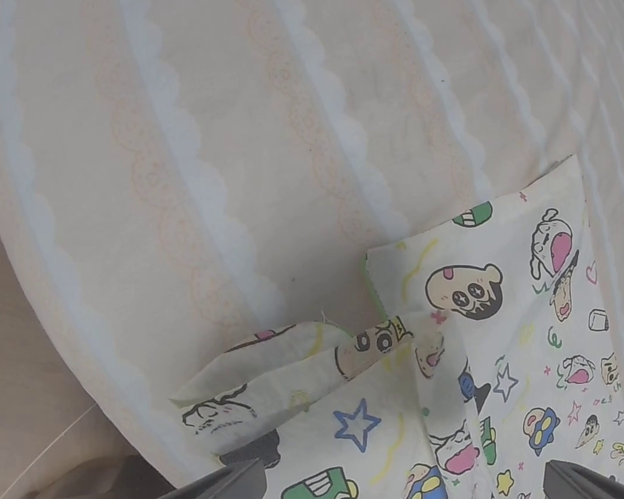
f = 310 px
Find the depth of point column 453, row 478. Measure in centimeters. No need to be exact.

About 11 cm

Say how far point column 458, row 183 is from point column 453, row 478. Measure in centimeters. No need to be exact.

About 17 cm

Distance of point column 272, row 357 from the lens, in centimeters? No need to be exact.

About 13 cm

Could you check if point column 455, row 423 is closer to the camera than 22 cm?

Yep

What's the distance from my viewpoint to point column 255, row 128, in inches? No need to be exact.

About 6 in

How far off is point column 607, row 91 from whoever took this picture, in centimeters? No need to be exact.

About 24 cm

